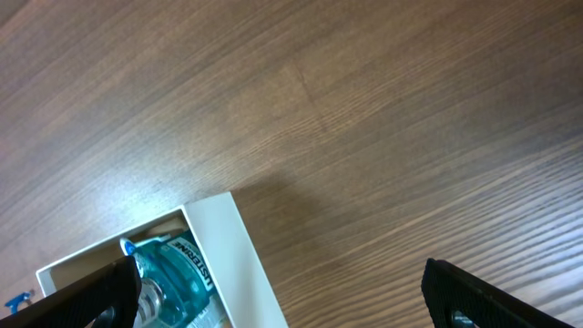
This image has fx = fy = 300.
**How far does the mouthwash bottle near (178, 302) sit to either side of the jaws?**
left by 87 mm

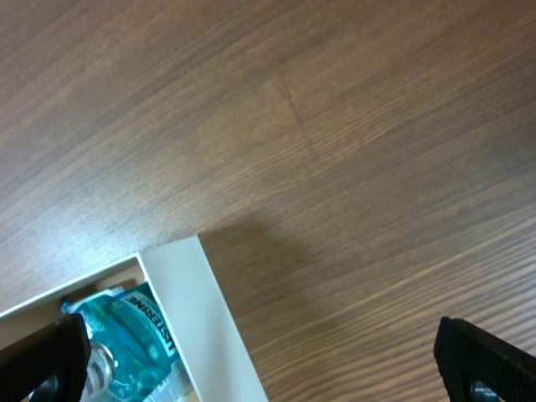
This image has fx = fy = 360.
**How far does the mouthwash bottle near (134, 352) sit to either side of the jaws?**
left by 89 mm

